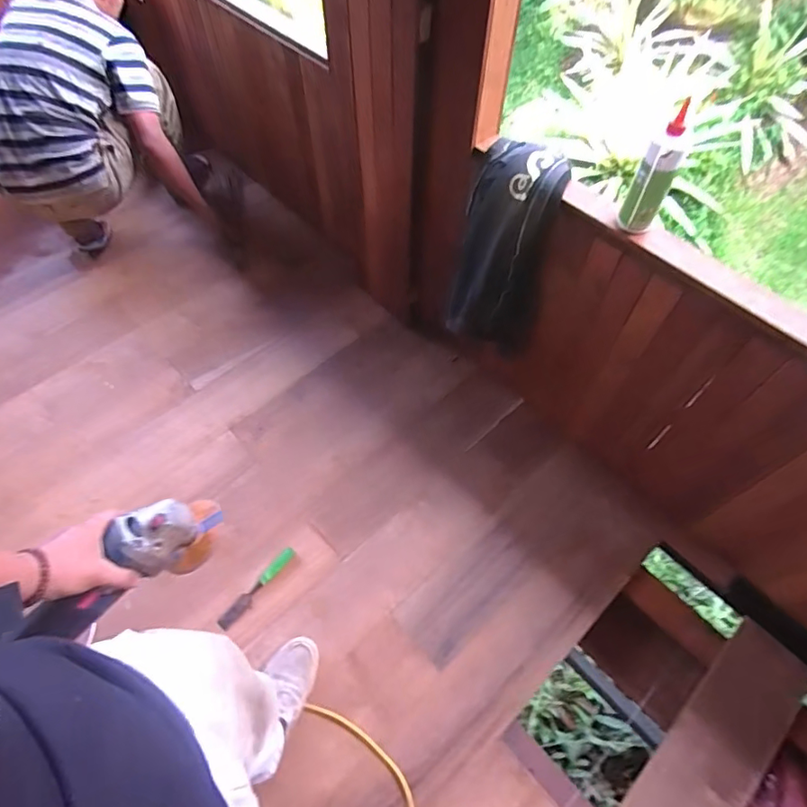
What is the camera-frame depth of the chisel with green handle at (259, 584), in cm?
128.2
